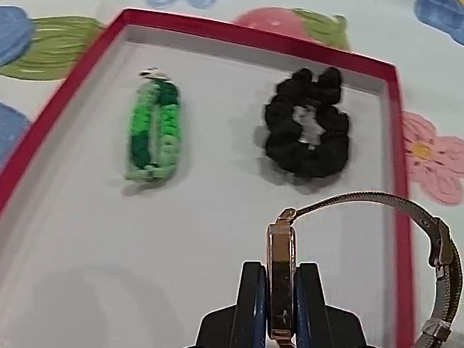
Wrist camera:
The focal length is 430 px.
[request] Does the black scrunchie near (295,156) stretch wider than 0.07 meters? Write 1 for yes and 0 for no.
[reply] 0
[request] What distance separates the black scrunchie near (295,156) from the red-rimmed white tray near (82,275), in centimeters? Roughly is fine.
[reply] 14 centimeters
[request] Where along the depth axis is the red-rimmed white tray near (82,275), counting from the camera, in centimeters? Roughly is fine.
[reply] 19 centimeters
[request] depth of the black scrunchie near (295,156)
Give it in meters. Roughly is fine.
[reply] 0.25 meters
